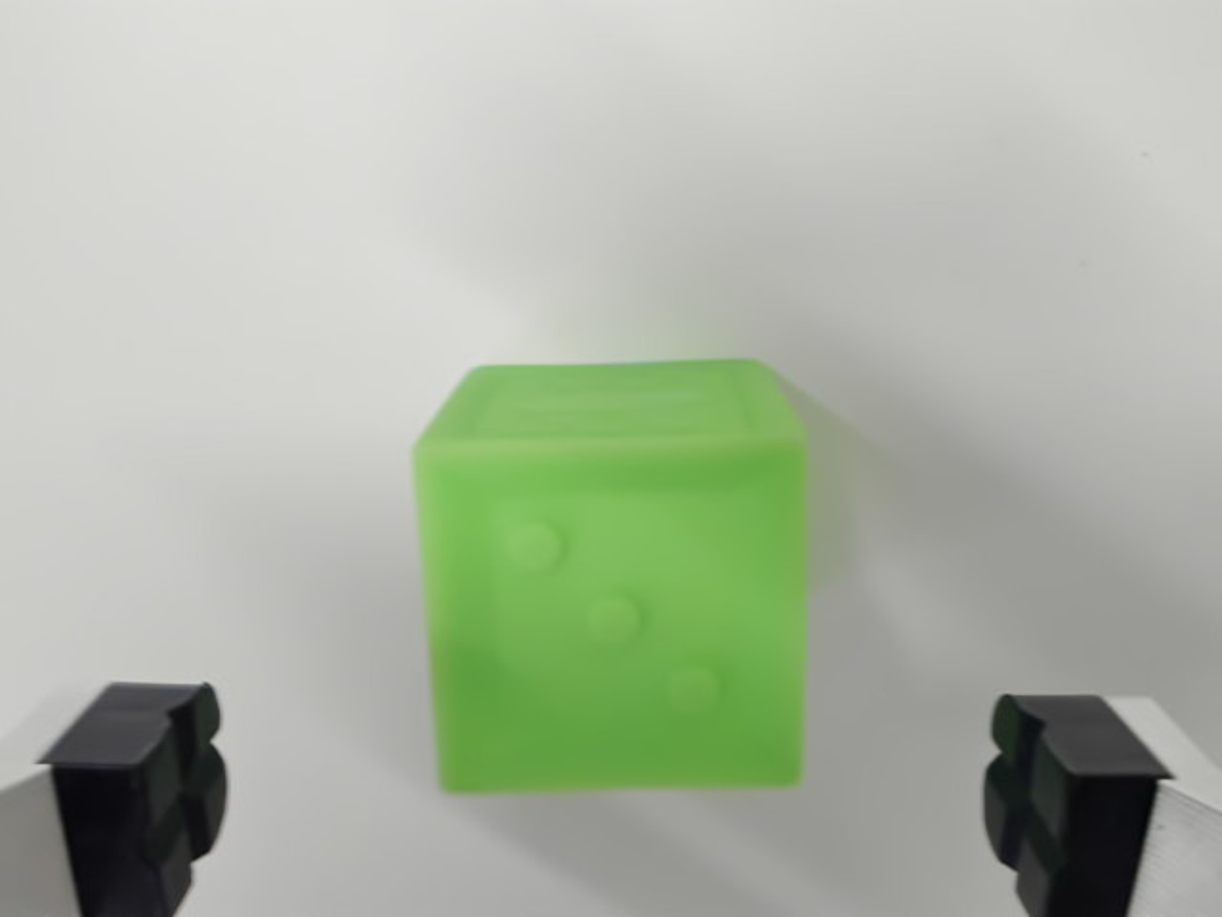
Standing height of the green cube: 5 centimetres
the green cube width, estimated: 5 centimetres
